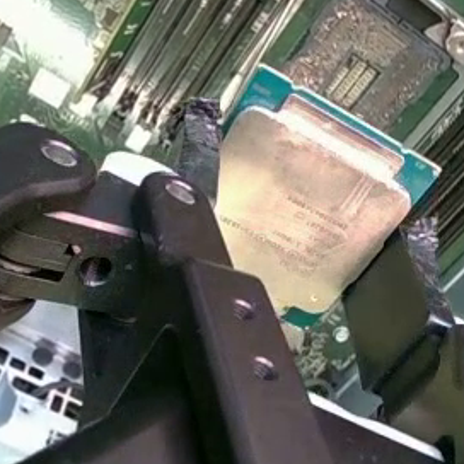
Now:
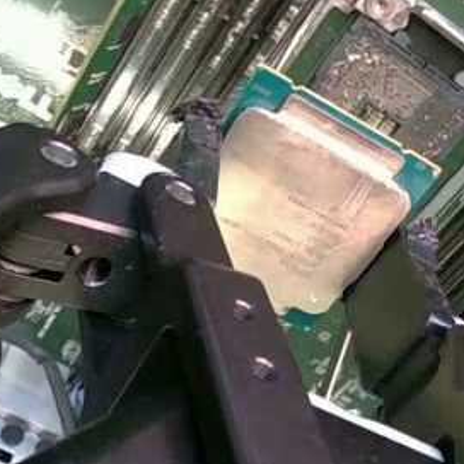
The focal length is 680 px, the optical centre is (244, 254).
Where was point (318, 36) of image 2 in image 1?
out of view
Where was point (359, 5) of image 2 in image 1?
out of view
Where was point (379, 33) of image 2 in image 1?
out of view
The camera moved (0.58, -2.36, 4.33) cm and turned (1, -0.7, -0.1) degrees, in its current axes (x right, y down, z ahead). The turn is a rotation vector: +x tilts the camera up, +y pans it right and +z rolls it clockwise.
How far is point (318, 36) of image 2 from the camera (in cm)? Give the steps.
Same point in image 1: out of view, so can't triangulate
Estimated depth ~ 20.1 cm
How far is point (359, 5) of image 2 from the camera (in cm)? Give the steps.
Same point in image 1: out of view, so can't triangulate
Estimated depth ~ 19.2 cm
